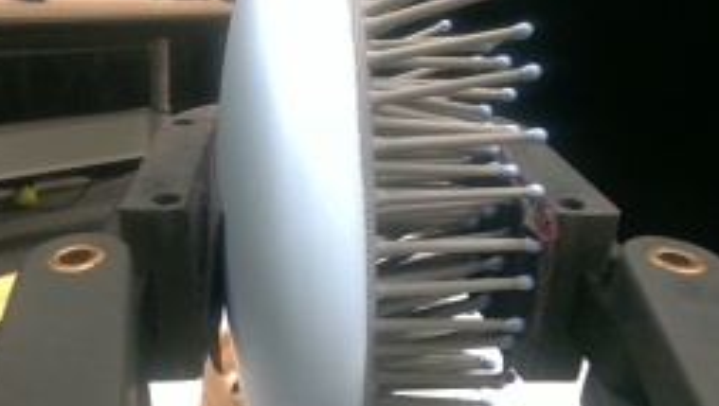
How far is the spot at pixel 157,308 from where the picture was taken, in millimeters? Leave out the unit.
85
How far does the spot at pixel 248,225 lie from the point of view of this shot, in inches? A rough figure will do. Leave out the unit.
3
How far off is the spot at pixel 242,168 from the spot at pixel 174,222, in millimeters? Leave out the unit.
12
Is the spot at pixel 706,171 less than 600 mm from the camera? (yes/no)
No.
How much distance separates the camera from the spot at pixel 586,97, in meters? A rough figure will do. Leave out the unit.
1.31
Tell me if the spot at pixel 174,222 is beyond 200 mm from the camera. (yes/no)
No.
